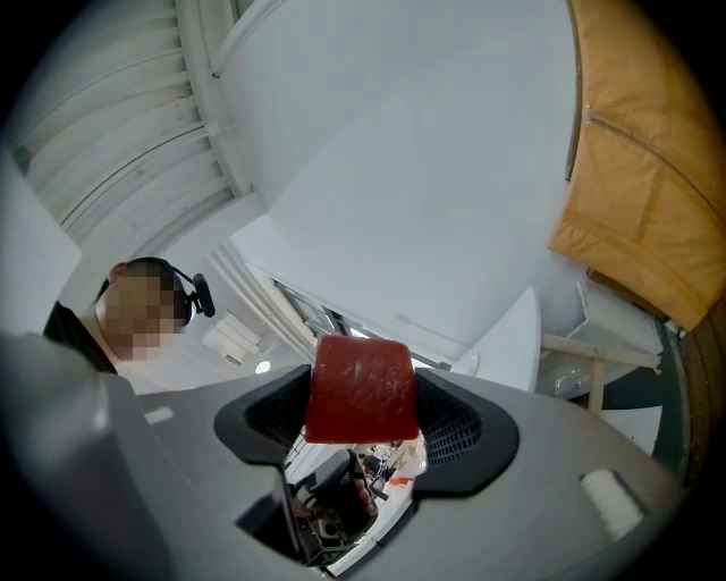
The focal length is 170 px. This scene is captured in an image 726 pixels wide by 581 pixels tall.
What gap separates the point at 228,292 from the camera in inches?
154.25

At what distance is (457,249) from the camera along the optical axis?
69.4cm

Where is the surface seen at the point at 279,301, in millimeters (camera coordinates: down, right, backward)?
(448, -2431, -4591)

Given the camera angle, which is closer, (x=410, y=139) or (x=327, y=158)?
(x=410, y=139)

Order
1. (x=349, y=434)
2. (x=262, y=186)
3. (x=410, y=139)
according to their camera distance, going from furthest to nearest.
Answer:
(x=262, y=186), (x=410, y=139), (x=349, y=434)

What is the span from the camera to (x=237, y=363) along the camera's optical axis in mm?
4109

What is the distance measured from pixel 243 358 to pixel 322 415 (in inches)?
247.42

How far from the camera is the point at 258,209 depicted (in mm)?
1207

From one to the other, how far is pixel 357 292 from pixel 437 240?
0.84 meters

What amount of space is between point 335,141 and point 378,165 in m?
0.23

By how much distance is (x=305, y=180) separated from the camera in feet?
2.85

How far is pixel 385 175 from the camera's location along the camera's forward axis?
637 millimetres

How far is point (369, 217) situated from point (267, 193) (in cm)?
92.1

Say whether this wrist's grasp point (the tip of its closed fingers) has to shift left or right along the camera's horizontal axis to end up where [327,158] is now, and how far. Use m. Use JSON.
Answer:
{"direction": "left", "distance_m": 0.171}

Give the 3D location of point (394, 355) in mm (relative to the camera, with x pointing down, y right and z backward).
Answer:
(41, 18, -96)

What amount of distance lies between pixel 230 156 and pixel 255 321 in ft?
16.54

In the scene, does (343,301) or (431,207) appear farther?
(343,301)

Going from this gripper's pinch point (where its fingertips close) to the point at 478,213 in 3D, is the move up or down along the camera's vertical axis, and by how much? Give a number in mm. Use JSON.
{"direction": "up", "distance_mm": 324}

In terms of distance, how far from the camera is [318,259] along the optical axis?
4.629 feet

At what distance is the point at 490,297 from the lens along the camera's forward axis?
74.9cm

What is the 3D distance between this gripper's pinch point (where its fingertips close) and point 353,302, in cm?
151.7

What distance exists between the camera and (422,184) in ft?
1.93

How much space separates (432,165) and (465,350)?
4.159 ft

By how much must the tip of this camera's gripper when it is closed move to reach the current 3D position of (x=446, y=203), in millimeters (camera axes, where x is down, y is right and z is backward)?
(-374, 328, -484)

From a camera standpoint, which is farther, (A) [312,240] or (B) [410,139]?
(A) [312,240]

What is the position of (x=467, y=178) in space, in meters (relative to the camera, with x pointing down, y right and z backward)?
(-0.375, 0.363, -0.485)

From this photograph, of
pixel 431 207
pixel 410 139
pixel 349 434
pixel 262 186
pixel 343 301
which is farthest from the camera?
pixel 343 301
